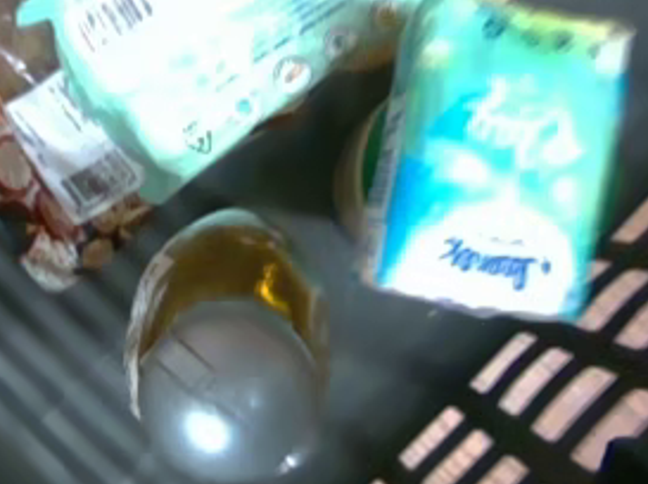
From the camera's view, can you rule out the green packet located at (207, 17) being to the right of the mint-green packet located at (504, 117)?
yes
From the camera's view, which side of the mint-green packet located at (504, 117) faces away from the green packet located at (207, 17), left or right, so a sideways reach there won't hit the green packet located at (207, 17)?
right
